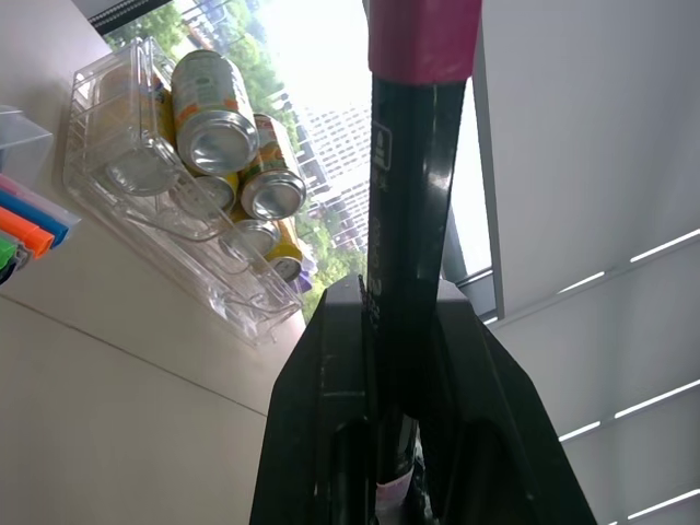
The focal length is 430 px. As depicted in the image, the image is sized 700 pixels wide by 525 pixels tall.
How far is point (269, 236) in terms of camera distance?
0.434 m

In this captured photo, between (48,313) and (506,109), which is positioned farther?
(506,109)

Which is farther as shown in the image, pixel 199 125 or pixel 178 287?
pixel 178 287

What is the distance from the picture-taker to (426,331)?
7.3cm

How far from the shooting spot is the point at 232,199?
377mm

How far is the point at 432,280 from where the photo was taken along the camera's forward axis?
69 mm

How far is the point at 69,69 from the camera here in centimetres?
35.9

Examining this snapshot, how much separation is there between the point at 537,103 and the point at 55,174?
845 mm

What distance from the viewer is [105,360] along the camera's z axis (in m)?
0.265

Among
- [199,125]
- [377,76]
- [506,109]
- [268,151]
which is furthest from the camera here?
[506,109]

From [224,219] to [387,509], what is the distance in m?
0.315

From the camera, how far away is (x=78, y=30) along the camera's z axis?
0.408 metres

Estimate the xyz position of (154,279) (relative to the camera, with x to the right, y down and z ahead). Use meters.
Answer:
(-0.161, 0.008, 0.358)

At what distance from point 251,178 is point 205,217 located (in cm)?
5.4

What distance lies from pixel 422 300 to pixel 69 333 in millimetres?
248

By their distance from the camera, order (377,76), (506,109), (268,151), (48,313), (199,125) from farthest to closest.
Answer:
(506,109) > (268,151) > (199,125) > (48,313) > (377,76)

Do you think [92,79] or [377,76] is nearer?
[377,76]

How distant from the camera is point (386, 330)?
72 millimetres

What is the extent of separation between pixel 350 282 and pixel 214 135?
269 mm

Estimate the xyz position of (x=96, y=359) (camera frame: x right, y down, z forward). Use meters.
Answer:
(-0.151, 0.054, 0.258)

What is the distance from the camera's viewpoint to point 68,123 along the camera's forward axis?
1.044 feet

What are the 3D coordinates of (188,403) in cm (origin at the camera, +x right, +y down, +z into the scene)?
(-12.3, 10.2, 33.0)

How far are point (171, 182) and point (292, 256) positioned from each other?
0.172 m
